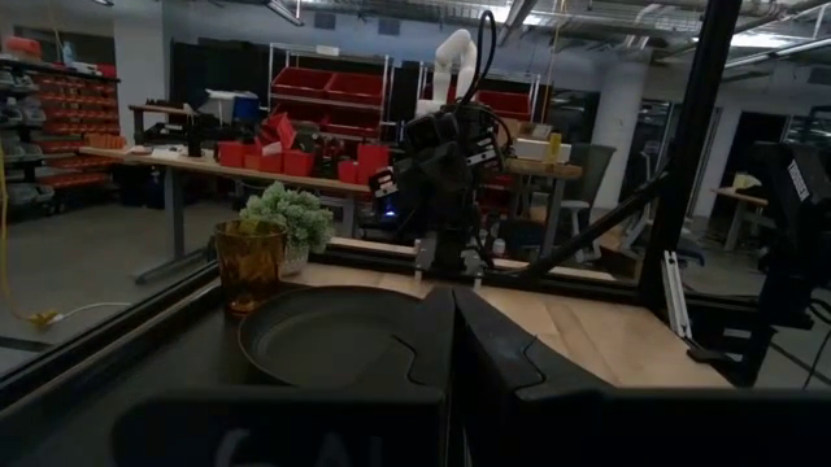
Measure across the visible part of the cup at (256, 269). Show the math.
Real size ≈ 7.0 cm
Endpoints: (220, 269), (278, 269)
Size in the image = 278 - 220 = 58 px
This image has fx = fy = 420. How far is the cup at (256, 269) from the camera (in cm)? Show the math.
Distance = focal length * real size / size in the image = 420 * 7.0 / 58 = 50.7 cm
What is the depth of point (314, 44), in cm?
472.2
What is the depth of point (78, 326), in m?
2.001
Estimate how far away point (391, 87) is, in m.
3.742
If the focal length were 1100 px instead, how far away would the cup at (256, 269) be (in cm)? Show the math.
Distance = focal length * real size / size in the image = 1100 * 7.0 / 58 = 132.8 cm
